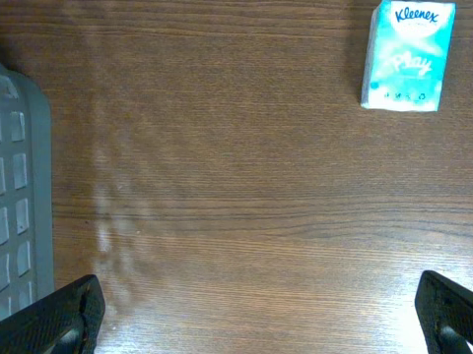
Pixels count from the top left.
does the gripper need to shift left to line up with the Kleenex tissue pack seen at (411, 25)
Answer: no
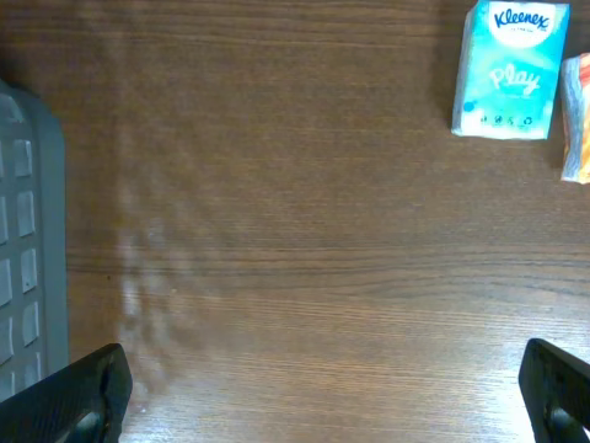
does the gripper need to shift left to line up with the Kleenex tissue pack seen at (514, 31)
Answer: no
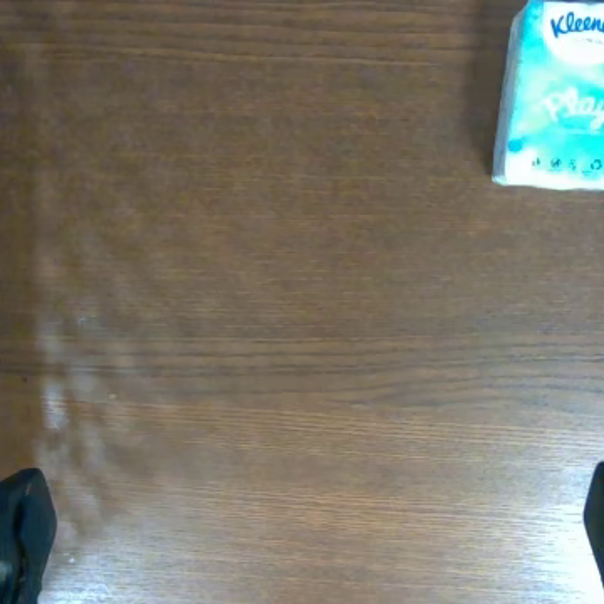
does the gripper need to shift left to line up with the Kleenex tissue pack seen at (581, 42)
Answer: no
